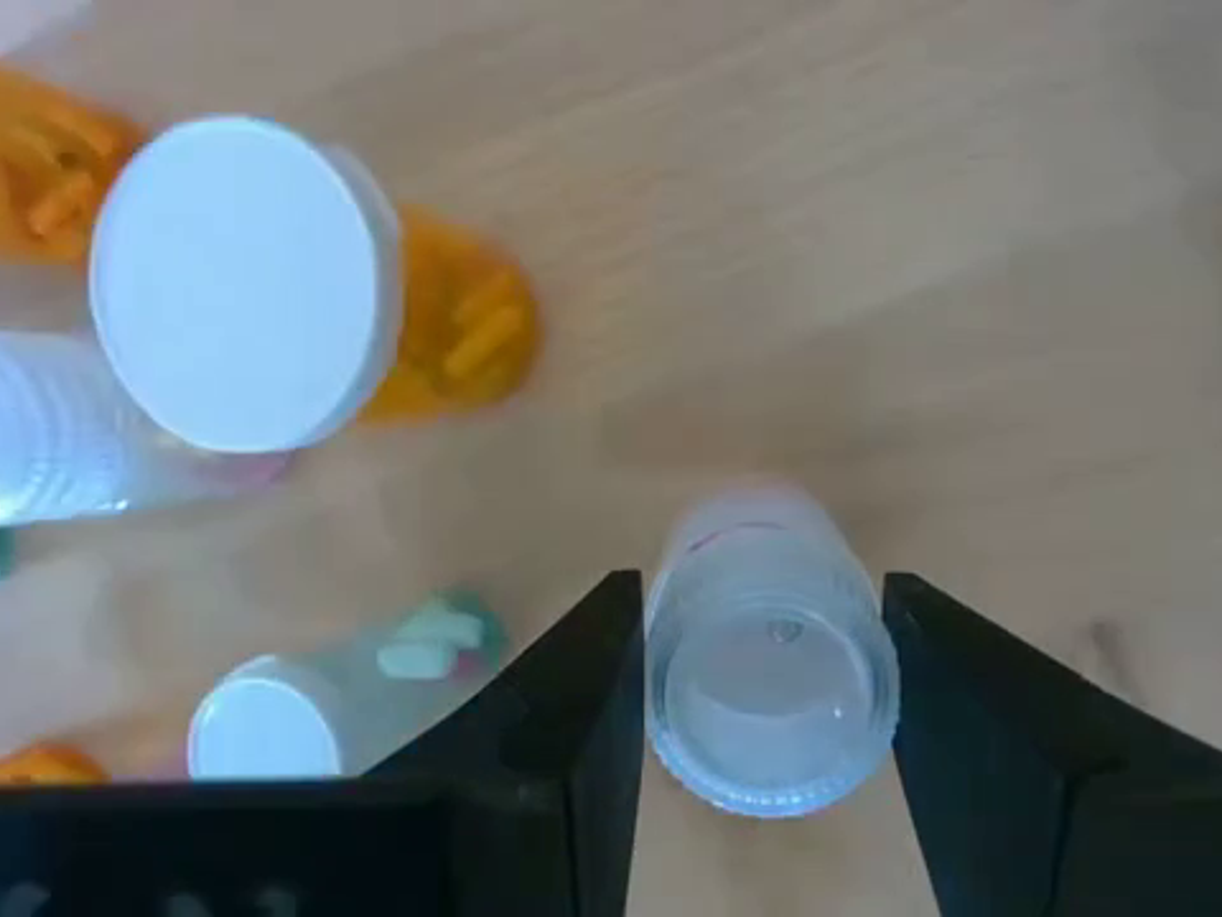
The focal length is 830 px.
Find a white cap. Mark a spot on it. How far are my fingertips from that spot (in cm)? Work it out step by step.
Where the fingertips would meet: pixel (765, 611), depth ≈ 11.0 cm
White cap: pixel (243, 263), depth ≈ 10.8 cm
Ahead = object depth - fingertip depth = 10.8 - 11.0 = -0.2 cm
Right of the fingertips ≈ -6.9 cm
Down from the fingertips ≈ -4.6 cm
Straight-line distance = √(ahead² + right² + down²) = √((-0.2)² + (-6.9)² + (-4.6)²) = 8.3 cm
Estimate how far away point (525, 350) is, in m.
0.166
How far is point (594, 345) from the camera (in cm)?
16.7
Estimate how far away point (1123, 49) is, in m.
0.146
